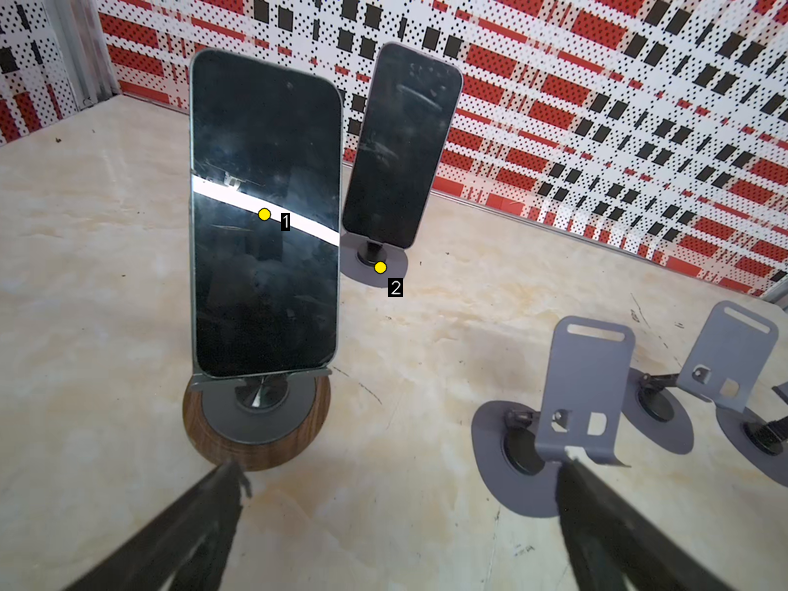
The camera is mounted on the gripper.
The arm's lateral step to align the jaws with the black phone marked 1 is 66 mm left.
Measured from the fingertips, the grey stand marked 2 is 282 mm away.
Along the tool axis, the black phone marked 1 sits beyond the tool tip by 107 mm.
